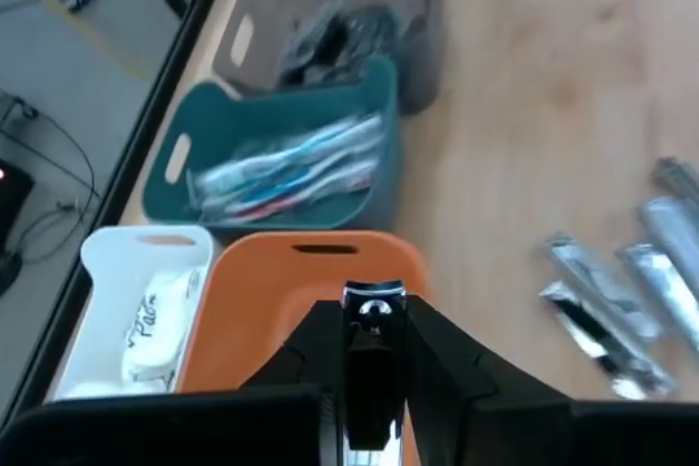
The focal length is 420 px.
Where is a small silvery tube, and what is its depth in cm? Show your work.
Position in the image: (588, 276)
Opposite edges: (590, 301), (612, 279)
Apparent size = sqrt((612 - 590)^2 + (301 - 279)^2) = 31 px
Actual size ≈ 1.9 cm
Depth = focal length * actual size / apparent size = 420 * 1.9 / 31 = 25.7 cm
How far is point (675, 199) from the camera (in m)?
0.264
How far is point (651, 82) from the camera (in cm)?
30.5
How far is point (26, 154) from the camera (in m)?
2.325
